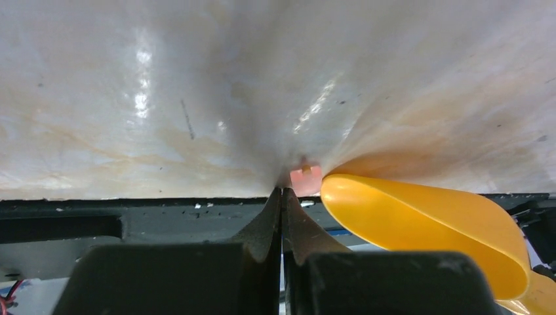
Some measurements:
1. Find the depth of the point at [282, 218].
1: 0.052 meters
2: 0.103 meters
2
2. Report the depth difference of the point at [345, 192] with respect to the point at [485, 32].
1: 0.076 meters
2: 0.115 meters
3: 0.262 meters
4: 0.173 meters
1
3. Depth estimate for the point at [388, 120], please.
1: 0.028 meters
2: 0.014 meters
3: 0.055 meters
4: 0.108 meters
4
4. how far away is the point at [485, 32] from the point at [138, 283]
1: 0.053 meters
2: 0.098 meters
2
5. If you measured from the camera, would the point at [250, 233] or the point at [138, 283] be closer?
1: the point at [250, 233]
2: the point at [138, 283]
2
6. Length of the straight line joining the point at [388, 120] and the point at [250, 233]?
1: 0.038 meters
2: 0.066 meters
2
7. Checking: how far is the point at [294, 146] from my camera right now?
1: 0.063 meters
2: 0.112 meters
3: 0.036 meters
2
8. How far off is the point at [294, 146] from the point at [345, 192]?
1: 0.055 meters
2: 0.108 meters
1
